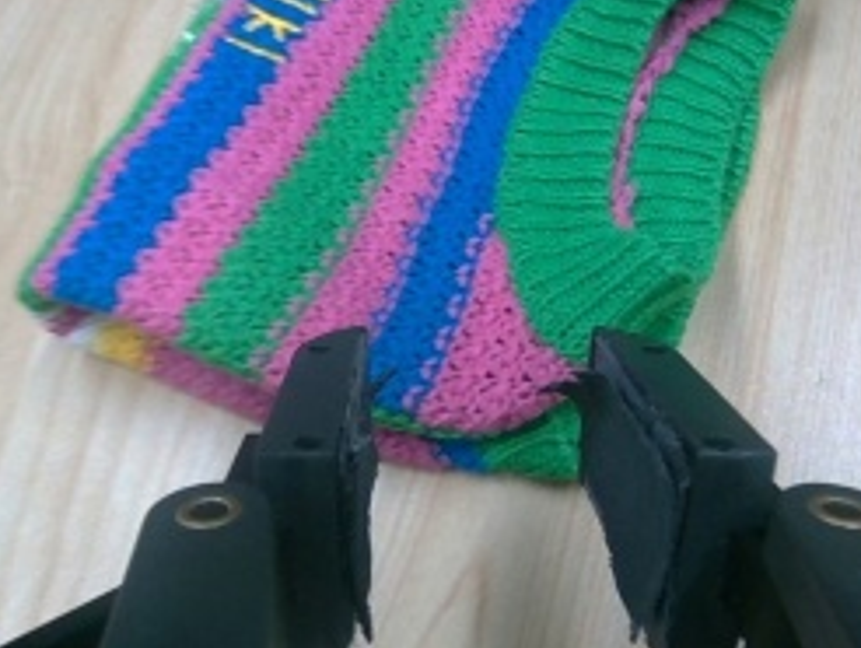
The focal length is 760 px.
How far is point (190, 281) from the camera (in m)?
0.146
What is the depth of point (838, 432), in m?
0.137
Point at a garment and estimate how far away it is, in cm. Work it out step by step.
Pixel: (425, 162)
Edge pixels: (153, 85), (711, 258)
Apparent span = √((711 − 153)² + (258 − 85)²) = 584 px
Real span ≈ 12.3 cm
Depth = focal length × real span ÷ apparent span = 760 × 12.3 ÷ 584 = 16.0 cm
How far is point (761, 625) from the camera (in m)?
0.075
